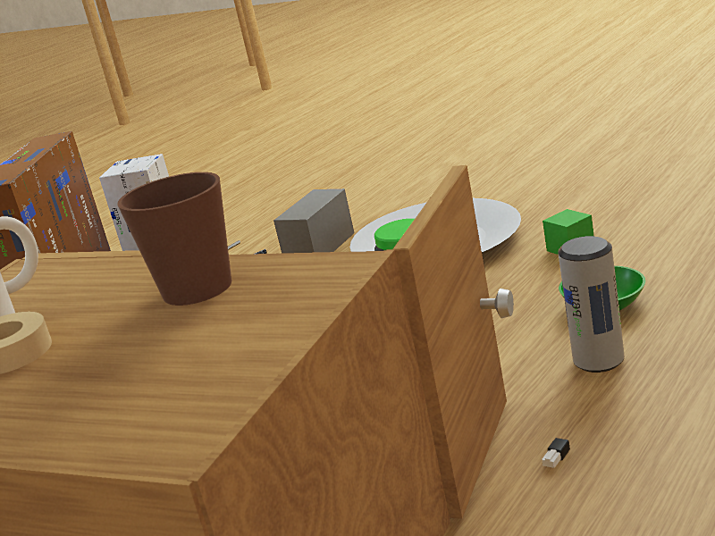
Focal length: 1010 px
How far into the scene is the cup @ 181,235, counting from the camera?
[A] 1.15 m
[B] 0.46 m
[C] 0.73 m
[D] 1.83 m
C
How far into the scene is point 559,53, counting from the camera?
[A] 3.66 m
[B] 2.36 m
B
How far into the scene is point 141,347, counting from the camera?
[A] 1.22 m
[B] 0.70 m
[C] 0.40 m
B
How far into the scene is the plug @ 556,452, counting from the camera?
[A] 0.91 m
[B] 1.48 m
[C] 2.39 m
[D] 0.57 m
A
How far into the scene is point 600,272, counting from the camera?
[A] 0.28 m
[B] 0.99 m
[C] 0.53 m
B
